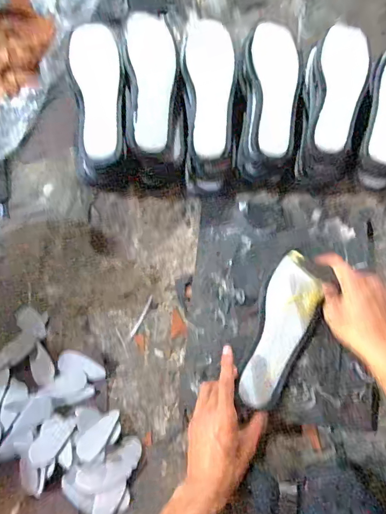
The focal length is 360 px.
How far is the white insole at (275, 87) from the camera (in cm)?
55.1
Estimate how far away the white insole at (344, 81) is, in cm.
56.3
